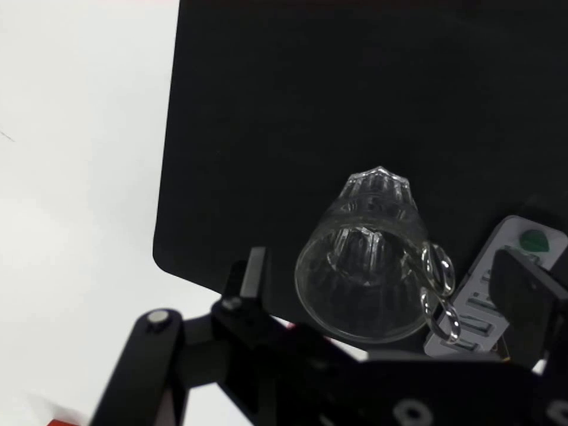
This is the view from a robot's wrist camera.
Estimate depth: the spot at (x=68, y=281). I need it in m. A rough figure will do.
Seen from the camera, the spot at (x=68, y=281) lies at a depth of 0.46 metres.
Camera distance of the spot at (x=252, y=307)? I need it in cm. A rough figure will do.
The distance between the lens and the spot at (x=252, y=307) is 11 centimetres.
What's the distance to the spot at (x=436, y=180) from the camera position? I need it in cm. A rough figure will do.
The distance between the lens and the spot at (x=436, y=180) is 31 centimetres.
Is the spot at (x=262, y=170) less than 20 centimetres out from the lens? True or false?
false
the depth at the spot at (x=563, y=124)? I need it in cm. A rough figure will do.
Relative to the camera, the spot at (x=563, y=124) sits at a depth of 27 centimetres.
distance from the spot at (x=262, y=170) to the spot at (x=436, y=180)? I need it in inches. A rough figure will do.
The straight-line distance between the spot at (x=262, y=170) and the spot at (x=436, y=180) is 6 inches.
